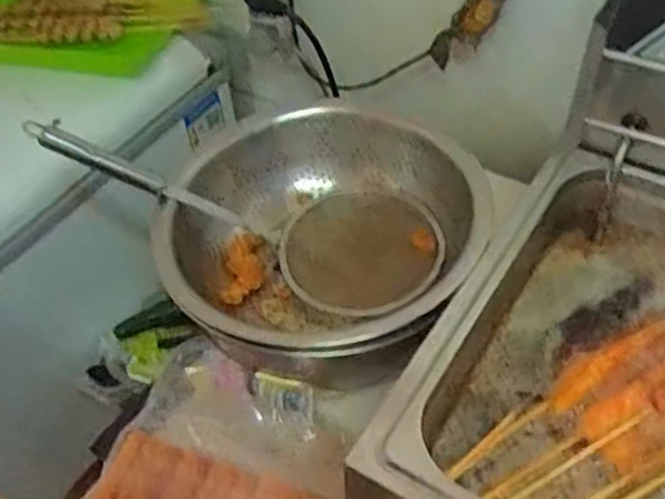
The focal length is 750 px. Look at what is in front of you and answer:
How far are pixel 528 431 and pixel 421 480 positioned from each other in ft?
0.397

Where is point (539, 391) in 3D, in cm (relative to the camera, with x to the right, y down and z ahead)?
(14.8, 10.2, 54.2)

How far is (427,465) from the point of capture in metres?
0.438

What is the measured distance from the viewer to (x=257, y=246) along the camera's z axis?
0.684 metres

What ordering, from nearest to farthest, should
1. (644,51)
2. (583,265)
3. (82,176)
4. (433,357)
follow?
(433,357) < (644,51) < (583,265) < (82,176)

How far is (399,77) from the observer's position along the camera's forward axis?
33.22 inches

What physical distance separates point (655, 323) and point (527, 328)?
93mm

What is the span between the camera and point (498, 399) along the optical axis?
0.541 m

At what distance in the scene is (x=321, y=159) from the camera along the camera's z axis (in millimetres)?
722

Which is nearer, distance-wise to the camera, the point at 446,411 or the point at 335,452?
the point at 446,411

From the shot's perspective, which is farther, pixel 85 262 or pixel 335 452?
pixel 85 262

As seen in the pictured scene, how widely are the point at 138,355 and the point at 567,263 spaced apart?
1.684 ft

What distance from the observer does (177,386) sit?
615 mm

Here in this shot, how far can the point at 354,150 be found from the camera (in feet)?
2.349

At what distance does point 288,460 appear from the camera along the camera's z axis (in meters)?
0.585

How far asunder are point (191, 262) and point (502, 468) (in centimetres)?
32.5

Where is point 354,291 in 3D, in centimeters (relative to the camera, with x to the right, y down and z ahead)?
(1.9, 3.7, 66.2)

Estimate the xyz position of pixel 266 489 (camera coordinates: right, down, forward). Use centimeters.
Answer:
(-4.7, 17.1, 53.9)

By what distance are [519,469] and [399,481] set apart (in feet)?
0.350

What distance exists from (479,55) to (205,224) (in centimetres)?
34.7

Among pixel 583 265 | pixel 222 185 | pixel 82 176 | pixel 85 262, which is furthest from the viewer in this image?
pixel 85 262

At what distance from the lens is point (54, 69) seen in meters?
0.967

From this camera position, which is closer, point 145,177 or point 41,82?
point 145,177
